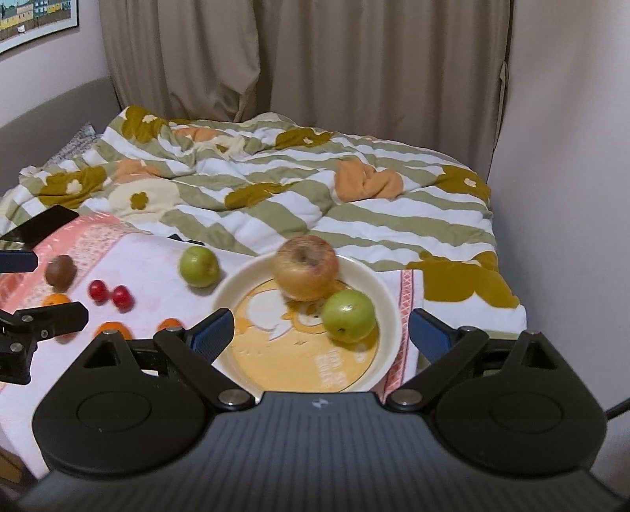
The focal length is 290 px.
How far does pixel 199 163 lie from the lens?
98.4cm

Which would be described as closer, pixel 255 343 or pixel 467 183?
pixel 255 343

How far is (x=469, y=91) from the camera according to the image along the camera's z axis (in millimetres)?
1057

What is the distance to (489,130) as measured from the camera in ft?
3.42

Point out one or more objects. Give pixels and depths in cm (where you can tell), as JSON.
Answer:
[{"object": "cloth", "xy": [150, 268], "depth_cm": 37.5}, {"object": "lone green apple", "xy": [199, 266], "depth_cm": 33.2}, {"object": "plate", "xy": [236, 284], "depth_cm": 32.8}, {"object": "bruised apple", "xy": [306, 268], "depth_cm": 29.6}, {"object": "fuzzy brown kiwi", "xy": [60, 272]}]

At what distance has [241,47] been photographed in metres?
1.07

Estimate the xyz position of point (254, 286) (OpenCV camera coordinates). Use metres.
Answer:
(-0.078, 0.051, 0.346)

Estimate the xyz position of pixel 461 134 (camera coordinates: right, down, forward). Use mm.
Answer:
(672, -521, 1209)

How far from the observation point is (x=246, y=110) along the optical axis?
4.397 feet

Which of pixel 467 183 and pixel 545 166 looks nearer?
pixel 545 166

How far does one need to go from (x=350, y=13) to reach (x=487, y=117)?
29.29 inches

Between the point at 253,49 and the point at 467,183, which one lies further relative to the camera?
the point at 253,49

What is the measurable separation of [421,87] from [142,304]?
1.31 meters

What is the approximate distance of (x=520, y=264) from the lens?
2.553 feet

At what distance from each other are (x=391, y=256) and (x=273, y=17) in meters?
1.21

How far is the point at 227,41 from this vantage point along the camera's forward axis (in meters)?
1.06

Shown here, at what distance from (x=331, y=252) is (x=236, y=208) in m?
0.57

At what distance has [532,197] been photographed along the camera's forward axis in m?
0.74
